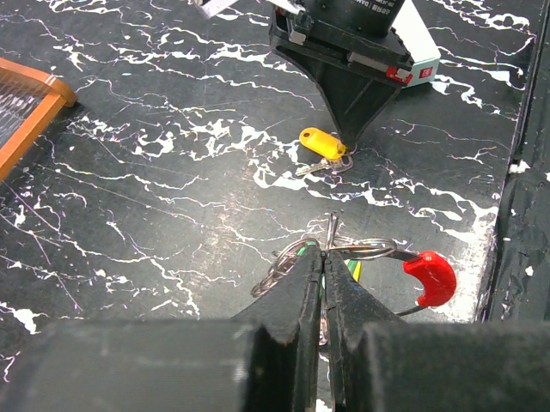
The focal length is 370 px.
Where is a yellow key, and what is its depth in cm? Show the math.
Location: (315, 139)
Endpoints: (301, 131), (342, 155)
Size in the image = sqrt((342 - 301)**2 + (155 - 131)**2) = 48 px
Real size ~ 4.4 cm
Depth = focal length * real size / size in the image = 370 * 4.4 / 48 = 33.9 cm
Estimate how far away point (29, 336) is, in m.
0.303
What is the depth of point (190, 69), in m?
0.407
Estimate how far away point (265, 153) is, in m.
0.355
